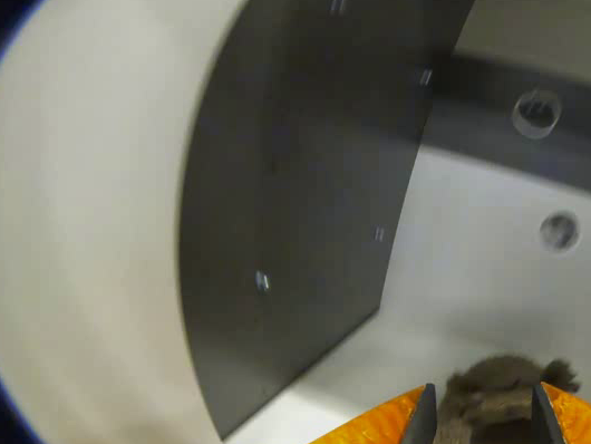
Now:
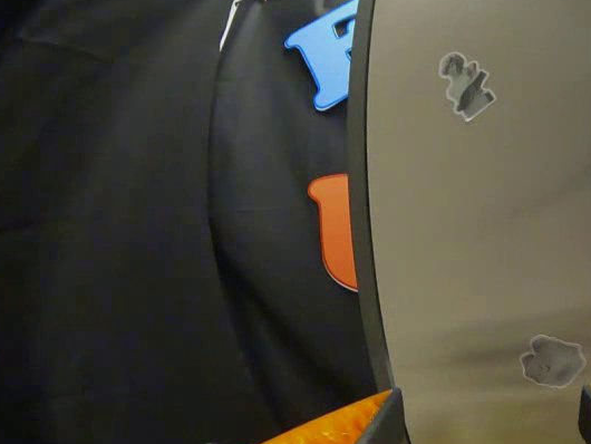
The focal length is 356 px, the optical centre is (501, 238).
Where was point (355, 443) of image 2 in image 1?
on the gripper
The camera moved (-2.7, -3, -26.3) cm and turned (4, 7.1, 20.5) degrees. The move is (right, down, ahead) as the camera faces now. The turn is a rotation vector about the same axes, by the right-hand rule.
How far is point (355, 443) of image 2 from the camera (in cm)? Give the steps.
Match in image 1: it moves with the camera, so can't triangulate
Estimated depth ≈ 9.2 cm
